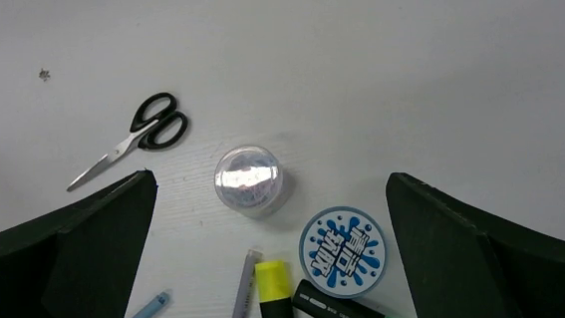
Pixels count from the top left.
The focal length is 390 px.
how much further forward from the gripper tips to the scissors at (142, 133)
In mm, please.
195 millimeters.

The gripper needs to line up with the yellow highlighter at (277, 312); what side-to-side move does that take (mm)?
Right 7 millimeters.

how far forward along the gripper's axis is the blue roll at (342, 251) relative to the finger tips
In mm, please.
34 millimeters.

Sideways adjustment for the blue roll at (342, 251) (mm)?
Right 52 millimeters.

Relative to the gripper, how far over to the left or right is the scissors at (142, 133) (mm)?
Left 140 millimeters.

Forward gap along the tool axis between gripper tips and the yellow highlighter at (277, 312) (mm)?
14 millimeters.

